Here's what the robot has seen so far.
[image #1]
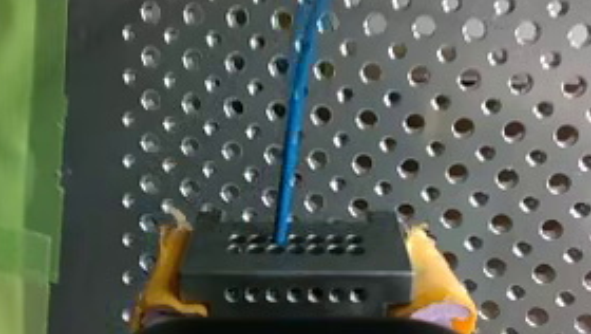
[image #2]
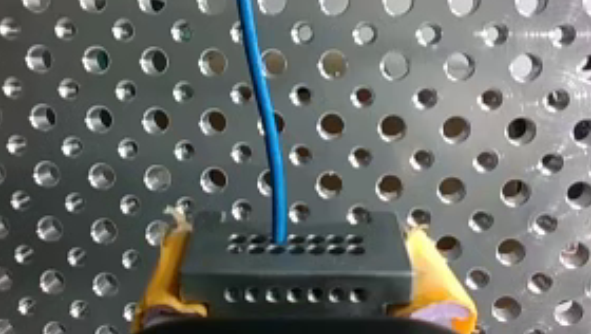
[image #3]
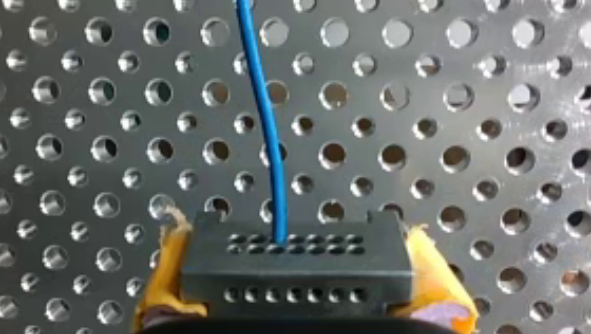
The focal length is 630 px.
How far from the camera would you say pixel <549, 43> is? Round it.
Around 20 cm.
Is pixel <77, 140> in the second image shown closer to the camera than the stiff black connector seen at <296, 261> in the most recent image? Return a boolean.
False
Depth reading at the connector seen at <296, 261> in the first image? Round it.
Around 11 cm.
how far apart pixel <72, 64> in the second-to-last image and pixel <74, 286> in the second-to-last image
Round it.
Around 8 cm.
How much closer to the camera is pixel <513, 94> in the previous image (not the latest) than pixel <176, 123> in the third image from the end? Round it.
9 cm.
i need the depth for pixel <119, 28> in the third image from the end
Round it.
Around 29 cm.
